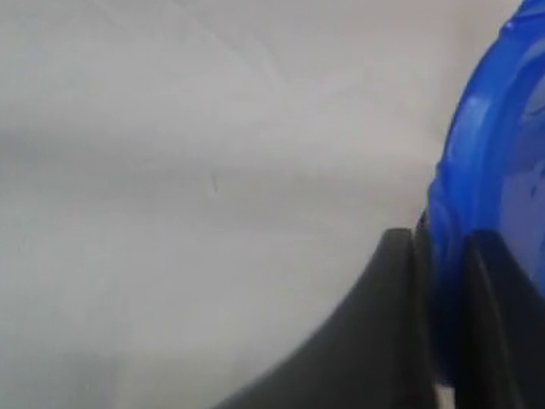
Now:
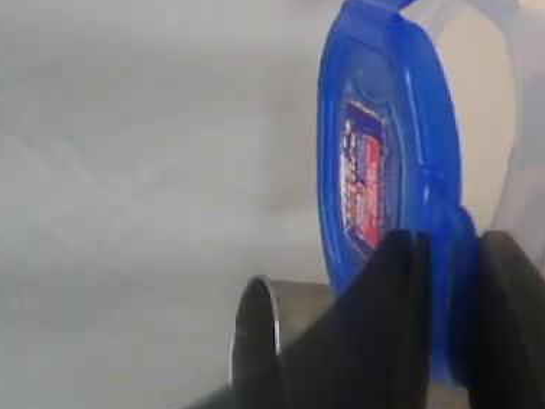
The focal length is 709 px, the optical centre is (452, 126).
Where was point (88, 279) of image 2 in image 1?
[273, 177]
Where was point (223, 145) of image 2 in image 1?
[403, 66]
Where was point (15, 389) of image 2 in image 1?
[203, 267]
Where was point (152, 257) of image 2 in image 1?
[330, 165]
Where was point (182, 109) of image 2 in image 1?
[371, 26]
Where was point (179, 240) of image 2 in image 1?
[355, 152]
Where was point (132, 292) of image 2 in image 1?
[309, 195]
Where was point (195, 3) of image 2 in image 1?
out of view
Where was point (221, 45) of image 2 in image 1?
out of view
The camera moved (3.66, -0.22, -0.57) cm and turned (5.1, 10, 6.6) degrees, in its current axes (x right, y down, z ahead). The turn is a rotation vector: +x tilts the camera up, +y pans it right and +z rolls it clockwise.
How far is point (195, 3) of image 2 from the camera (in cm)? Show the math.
In image 1: out of view, so can't triangulate
Estimated depth ≈ 48.8 cm
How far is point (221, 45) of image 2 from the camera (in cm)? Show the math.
In image 1: out of view, so can't triangulate
Estimated depth ≈ 50.0 cm
